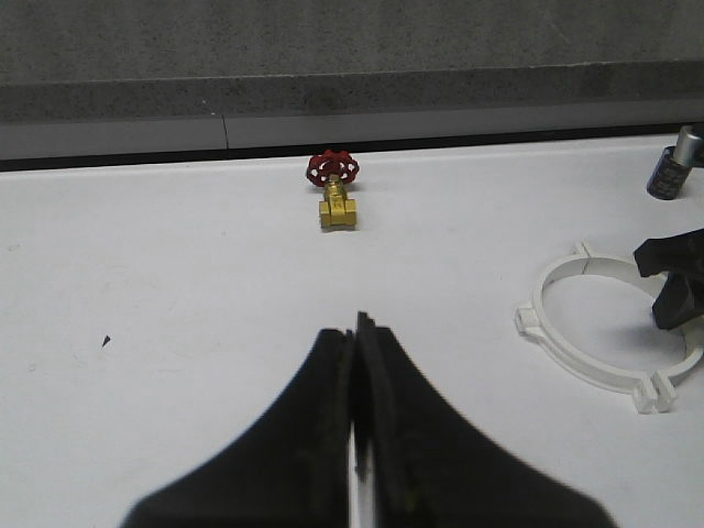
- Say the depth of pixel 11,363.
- Depth: 39.7 centimetres.
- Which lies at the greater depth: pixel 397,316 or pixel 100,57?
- Pixel 100,57 lies farther out.
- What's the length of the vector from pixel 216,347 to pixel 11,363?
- 14.6 centimetres
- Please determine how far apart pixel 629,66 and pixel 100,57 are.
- Roughly 53.1 centimetres.
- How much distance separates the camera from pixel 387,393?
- Roughly 8.9 centimetres from the viewpoint.
